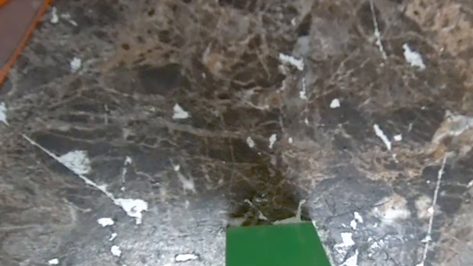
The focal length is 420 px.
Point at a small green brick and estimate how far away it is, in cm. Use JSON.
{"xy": [273, 254], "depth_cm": 13.1}
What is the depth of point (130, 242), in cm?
14.7
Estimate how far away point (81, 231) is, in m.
0.144
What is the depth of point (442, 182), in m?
0.158
